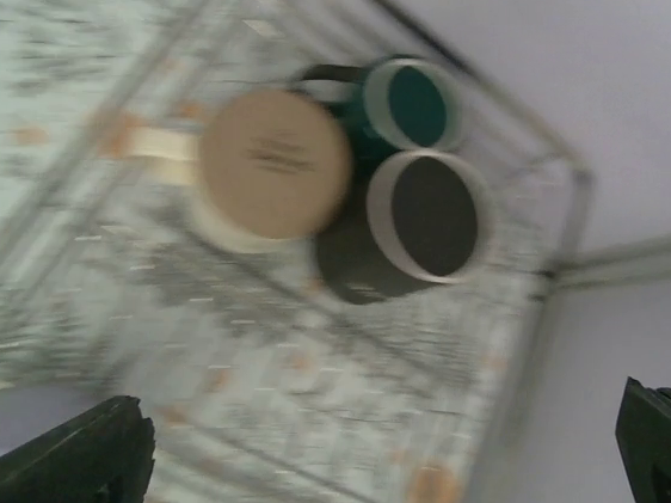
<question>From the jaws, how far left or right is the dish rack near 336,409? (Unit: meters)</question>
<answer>0.046 left</answer>
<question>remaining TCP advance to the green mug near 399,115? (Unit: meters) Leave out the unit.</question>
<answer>0.271</answer>
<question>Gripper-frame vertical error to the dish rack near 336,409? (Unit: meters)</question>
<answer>0.215 down</answer>
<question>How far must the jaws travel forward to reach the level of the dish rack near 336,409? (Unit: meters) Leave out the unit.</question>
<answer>0.227</answer>
